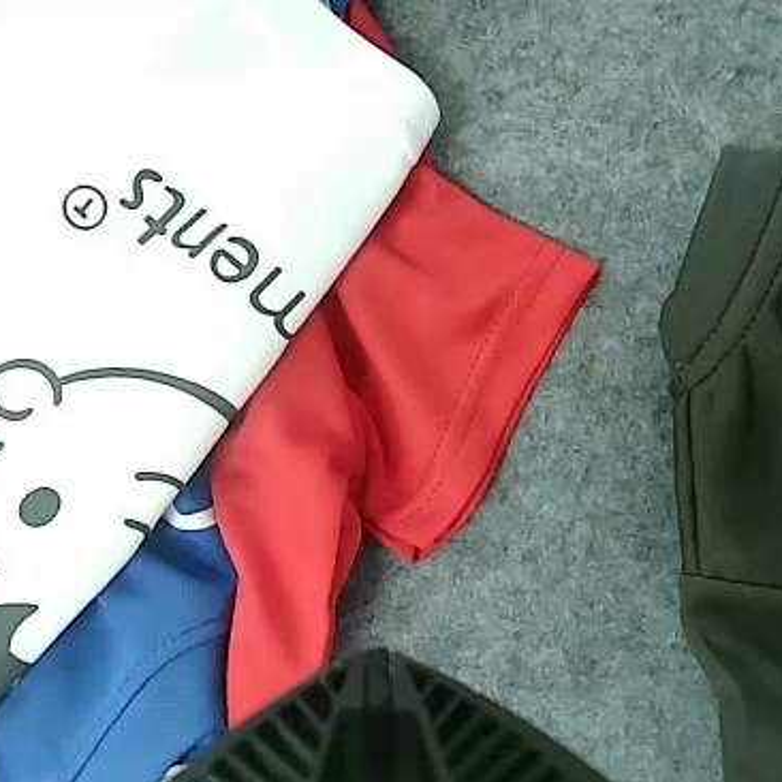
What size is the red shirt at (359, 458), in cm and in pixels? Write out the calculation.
Physical size ≈ 14.3 cm
Edges: (228, 641), (525, 227)
Size in the image = √((525 − 228)² + (641 − 227)²) = 510 px
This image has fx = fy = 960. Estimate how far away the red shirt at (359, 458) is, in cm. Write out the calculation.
Depth = focal length × physical size ÷ size in the image = 960 × 14.3 ÷ 510 = 26.9 cm
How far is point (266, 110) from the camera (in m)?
0.26
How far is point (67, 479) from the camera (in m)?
0.24
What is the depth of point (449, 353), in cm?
27.3
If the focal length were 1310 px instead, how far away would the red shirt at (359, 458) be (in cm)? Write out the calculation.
Depth = focal length × physical size ÷ size in the image = 1310 × 14.3 ÷ 510 = 36.7 cm
